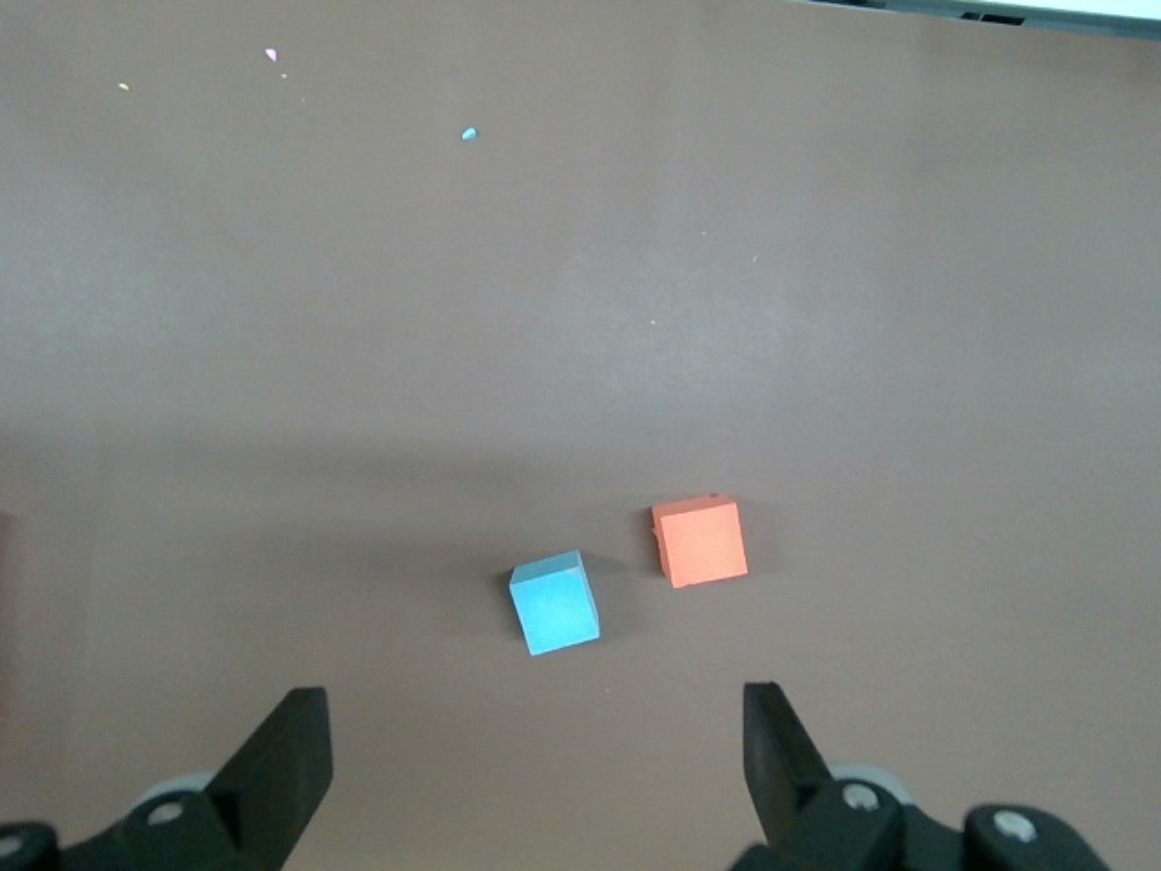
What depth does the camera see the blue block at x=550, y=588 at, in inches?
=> 22.1 inches
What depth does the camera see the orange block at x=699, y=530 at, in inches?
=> 21.9 inches
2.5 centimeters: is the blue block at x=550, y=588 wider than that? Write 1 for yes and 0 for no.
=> 1
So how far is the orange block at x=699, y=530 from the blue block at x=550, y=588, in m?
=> 0.127 meters
